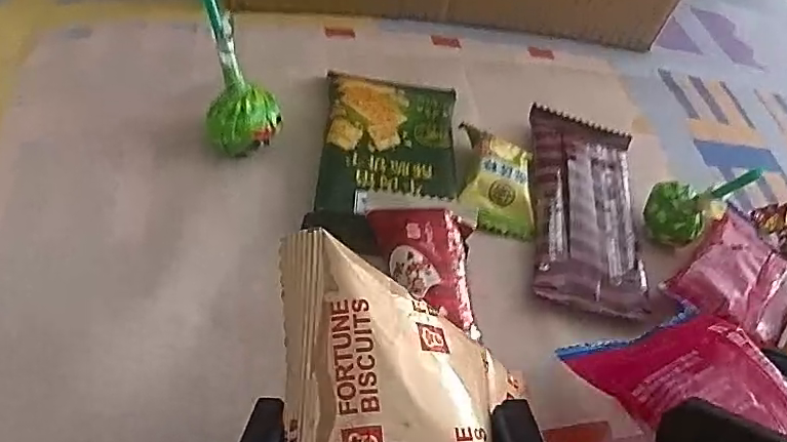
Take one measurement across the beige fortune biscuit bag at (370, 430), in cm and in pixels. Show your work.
True span ≈ 3.6 cm
Endpoints: (286, 430), (488, 431)
Span in pixels = √((488 - 286)² + (431 - 430)²) = 202 px
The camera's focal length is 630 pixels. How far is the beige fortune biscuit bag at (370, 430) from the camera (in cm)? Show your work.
Distance from the camera = focal length × true span / span in pixels = 630 × 3.6 / 202 = 11.2 cm
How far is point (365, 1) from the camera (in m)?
0.274
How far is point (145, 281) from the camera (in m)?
0.179
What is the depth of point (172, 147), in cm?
21.3
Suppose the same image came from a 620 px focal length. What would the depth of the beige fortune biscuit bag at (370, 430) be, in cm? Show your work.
Distance from the camera = focal length × true span / span in pixels = 620 × 3.6 / 202 = 11.0 cm
